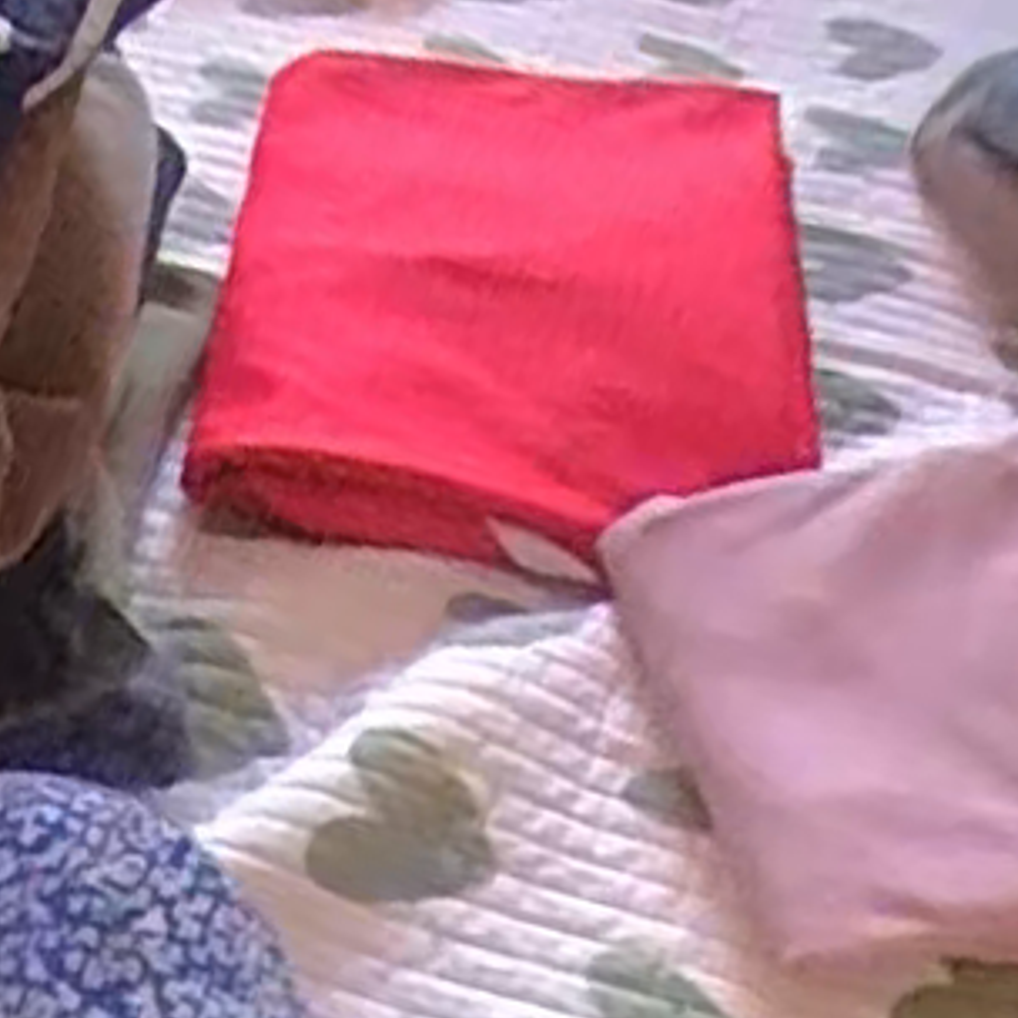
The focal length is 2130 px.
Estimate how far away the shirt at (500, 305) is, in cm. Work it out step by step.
Endpoints: (204, 348), (812, 344)
Actual size ~ 19.8 cm
Apparent size = sqrt((812 - 204)**2 + (348 - 344)**2) = 608 px
Depth = focal length * actual size / apparent size = 2130 * 19.8 / 608 = 69.4 cm
